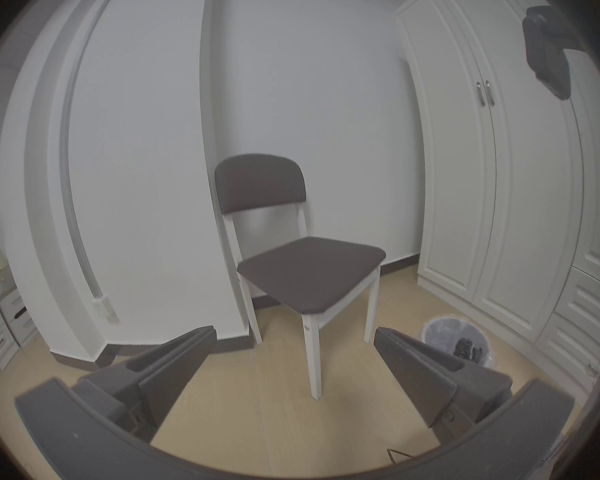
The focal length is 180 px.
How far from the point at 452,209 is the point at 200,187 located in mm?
1110

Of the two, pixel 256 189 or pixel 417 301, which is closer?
pixel 256 189

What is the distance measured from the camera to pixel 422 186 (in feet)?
3.58

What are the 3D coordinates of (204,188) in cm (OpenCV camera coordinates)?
(-30.5, -16.6, 50.4)

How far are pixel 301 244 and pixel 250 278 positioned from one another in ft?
0.85

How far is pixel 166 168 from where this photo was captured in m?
0.45

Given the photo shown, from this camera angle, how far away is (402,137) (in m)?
0.95

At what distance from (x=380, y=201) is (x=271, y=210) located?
2.189 feet

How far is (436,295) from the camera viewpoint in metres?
0.87

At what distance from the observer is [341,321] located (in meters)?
0.83

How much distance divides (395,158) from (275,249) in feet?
3.10

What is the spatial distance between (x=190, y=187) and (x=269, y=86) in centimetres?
65.6

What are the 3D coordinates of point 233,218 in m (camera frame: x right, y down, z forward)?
(-0.322, -0.104, 0.813)

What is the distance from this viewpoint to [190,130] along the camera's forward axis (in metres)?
0.44

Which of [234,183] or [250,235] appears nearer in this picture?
[234,183]

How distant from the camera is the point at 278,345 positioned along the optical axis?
2.346 ft

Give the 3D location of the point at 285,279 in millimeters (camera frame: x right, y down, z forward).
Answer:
(-37, 102, 443)

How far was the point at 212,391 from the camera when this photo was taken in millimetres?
481

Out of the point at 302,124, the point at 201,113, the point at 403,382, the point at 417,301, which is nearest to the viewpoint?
the point at 403,382

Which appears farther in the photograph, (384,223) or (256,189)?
(384,223)

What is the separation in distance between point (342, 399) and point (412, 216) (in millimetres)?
1182

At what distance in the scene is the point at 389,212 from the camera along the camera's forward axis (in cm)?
106.2

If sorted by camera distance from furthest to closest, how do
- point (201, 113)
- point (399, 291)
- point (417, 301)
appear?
point (399, 291) > point (417, 301) > point (201, 113)
